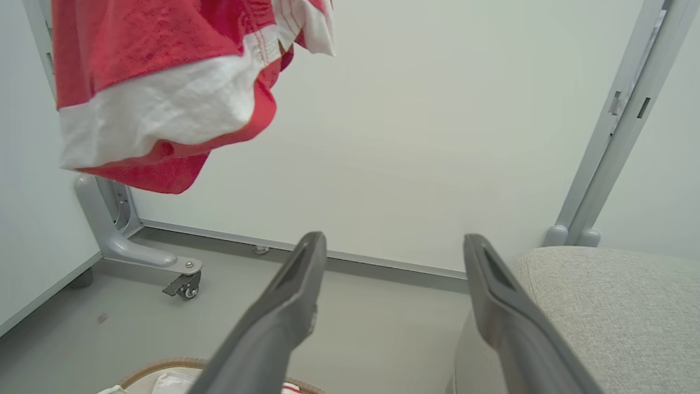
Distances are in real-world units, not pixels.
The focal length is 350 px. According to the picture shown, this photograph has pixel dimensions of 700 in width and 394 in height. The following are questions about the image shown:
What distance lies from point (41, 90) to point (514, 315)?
2.563 ft

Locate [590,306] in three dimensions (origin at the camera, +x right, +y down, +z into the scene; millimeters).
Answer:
(235, 107, 309)

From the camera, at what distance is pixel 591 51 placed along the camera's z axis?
52.7cm

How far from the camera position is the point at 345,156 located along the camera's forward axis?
0.70 meters

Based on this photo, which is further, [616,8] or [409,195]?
[409,195]

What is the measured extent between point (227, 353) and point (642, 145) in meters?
0.75

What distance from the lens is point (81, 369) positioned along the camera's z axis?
0.61 meters

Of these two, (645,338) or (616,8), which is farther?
(616,8)

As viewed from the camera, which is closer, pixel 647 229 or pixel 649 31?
pixel 649 31

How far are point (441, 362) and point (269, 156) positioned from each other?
534 mm

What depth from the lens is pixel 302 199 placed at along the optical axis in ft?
2.50

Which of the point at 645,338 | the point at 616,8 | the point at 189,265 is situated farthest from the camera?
the point at 189,265

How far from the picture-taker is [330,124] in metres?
0.67

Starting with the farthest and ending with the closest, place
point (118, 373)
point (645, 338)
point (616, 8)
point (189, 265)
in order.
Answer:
point (189, 265) > point (118, 373) > point (616, 8) > point (645, 338)

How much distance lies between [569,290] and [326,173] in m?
0.50

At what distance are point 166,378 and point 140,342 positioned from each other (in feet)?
0.85

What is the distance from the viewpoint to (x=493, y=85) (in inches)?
22.90

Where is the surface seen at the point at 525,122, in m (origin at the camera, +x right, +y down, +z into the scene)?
(0.315, -0.134, 0.596)

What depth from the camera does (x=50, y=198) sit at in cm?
63.5

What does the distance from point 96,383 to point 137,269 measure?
0.990 ft

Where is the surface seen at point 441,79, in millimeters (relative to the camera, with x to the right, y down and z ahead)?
(161, -204, 596)

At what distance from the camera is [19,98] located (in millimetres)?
564

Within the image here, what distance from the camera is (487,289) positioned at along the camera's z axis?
0.08 metres
